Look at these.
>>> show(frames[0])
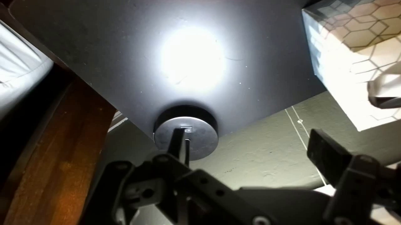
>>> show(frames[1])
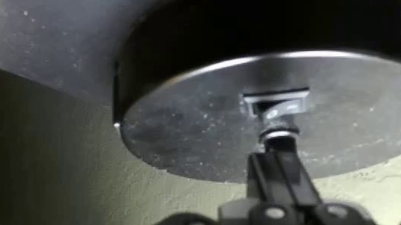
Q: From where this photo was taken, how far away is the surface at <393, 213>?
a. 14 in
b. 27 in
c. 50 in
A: a
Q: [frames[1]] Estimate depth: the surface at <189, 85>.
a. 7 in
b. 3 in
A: a
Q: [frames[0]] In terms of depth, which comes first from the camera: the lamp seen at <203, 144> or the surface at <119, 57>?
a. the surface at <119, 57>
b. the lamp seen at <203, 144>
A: a
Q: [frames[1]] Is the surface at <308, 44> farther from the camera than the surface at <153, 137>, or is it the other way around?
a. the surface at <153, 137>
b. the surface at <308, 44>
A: a
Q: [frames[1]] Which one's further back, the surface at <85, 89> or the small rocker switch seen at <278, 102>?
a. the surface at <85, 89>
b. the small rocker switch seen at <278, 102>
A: a
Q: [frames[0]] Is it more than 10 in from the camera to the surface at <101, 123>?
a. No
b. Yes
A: b
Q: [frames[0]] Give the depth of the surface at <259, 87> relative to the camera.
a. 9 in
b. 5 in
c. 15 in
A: c
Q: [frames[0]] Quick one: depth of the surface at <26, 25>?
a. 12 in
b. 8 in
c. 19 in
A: a
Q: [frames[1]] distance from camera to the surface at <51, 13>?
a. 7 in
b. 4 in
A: a
